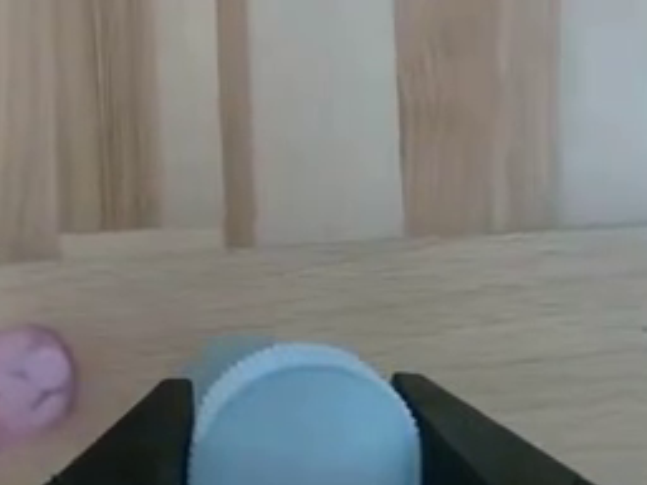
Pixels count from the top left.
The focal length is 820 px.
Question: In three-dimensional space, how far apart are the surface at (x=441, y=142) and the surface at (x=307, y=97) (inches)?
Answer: about 1.3 in

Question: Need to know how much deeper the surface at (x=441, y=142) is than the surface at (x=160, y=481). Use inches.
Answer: about 5.0 in

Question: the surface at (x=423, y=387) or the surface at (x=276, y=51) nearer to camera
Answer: the surface at (x=423, y=387)

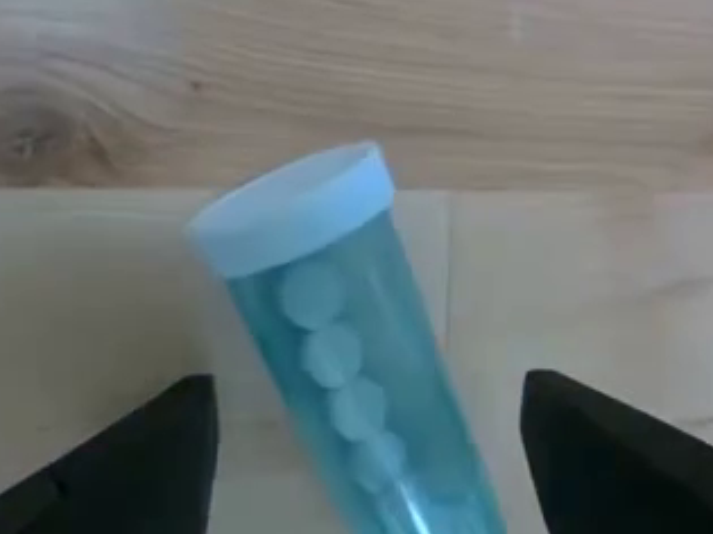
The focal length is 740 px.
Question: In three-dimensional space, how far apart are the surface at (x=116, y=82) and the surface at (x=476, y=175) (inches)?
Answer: about 2.2 in

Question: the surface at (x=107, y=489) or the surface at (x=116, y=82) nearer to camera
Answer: the surface at (x=107, y=489)

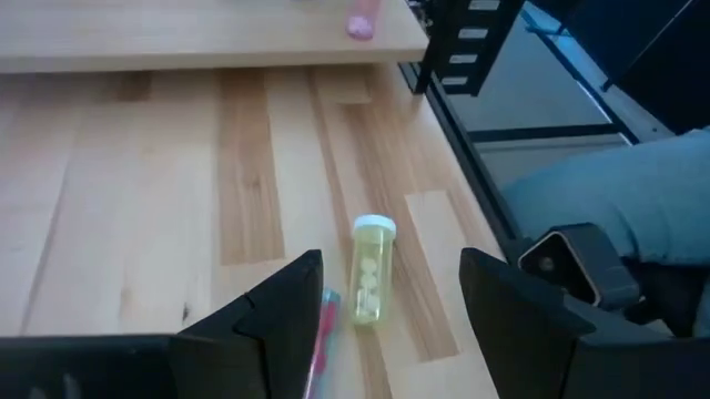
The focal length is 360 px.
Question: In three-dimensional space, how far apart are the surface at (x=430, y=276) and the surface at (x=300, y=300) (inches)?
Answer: about 6.2 in

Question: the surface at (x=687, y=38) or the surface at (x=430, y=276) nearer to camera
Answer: the surface at (x=430, y=276)

